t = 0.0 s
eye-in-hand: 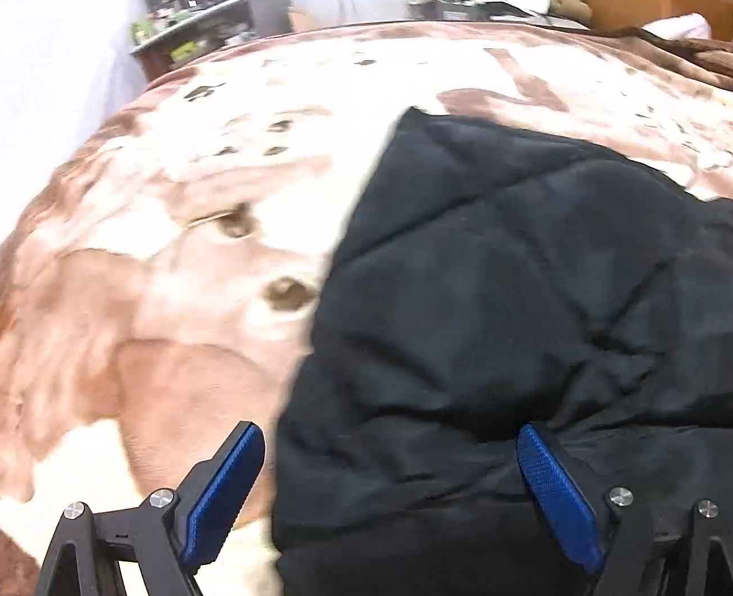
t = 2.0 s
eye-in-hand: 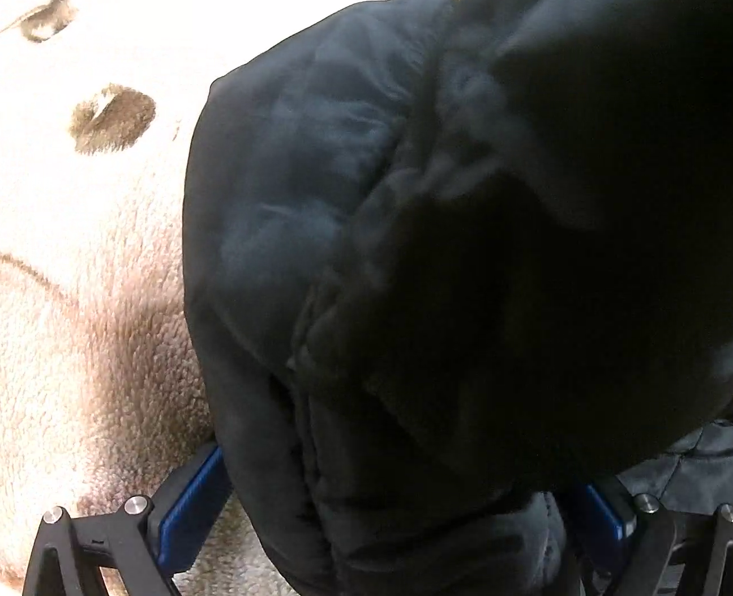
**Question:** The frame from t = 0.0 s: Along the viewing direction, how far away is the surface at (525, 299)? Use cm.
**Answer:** It's roughly 13.9 centimetres from the lens.

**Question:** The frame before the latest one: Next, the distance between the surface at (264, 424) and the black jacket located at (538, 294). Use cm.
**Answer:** They're about 16.2 centimetres apart.

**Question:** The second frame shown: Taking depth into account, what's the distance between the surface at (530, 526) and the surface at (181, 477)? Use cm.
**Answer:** 9.0 centimetres or so.

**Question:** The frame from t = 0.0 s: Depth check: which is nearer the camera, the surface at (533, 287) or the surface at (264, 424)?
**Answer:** The surface at (533, 287).

